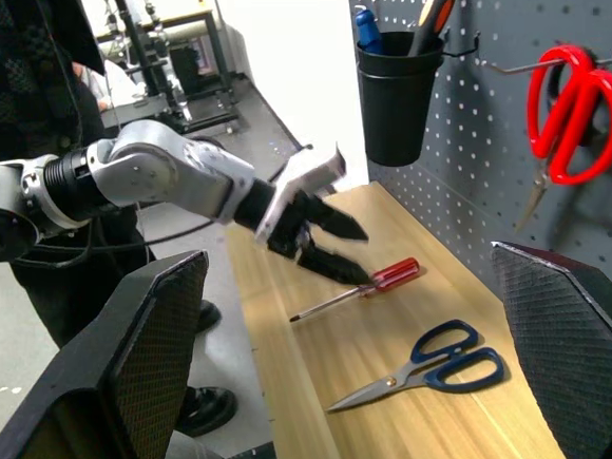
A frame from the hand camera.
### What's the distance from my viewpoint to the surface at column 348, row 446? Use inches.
14.7 in

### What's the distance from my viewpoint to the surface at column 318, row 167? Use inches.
14.2 in

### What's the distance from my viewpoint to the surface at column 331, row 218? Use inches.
16.2 in

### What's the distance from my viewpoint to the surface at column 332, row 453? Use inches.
14.6 in

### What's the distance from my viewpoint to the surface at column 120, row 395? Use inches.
2.4 in

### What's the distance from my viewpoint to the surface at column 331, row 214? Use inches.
16.1 in

